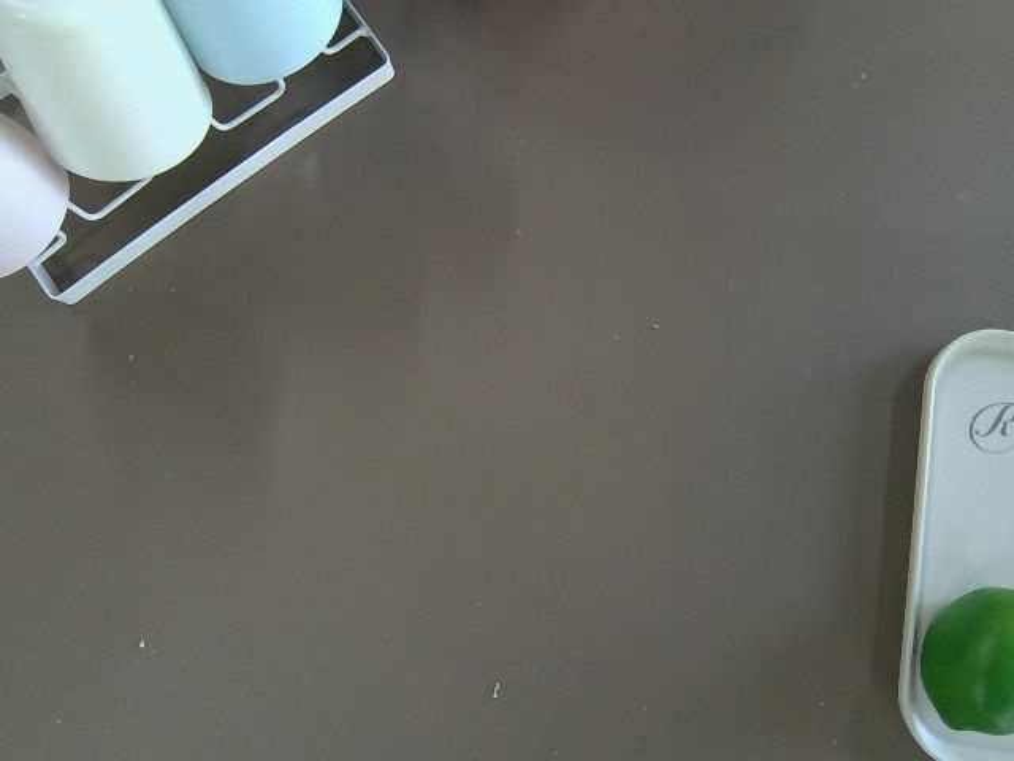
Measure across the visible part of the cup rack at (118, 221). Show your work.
Actual size ≈ 22.9 cm
Opposite edges: (30, 271), (369, 29)
Size in pixels = √((369 - 30)² + (271 - 29)²) = 417 px
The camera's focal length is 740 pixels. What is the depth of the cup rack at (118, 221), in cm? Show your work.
Depth = focal length · actual size / size in pixels = 740 · 22.9 / 417 = 40.6 cm
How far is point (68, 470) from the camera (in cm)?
39.7
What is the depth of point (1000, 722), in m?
0.33
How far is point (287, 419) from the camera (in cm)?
39.7
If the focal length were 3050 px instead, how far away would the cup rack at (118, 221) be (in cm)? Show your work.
Depth = focal length · actual size / size in pixels = 3050 · 22.9 / 417 = 167.5 cm
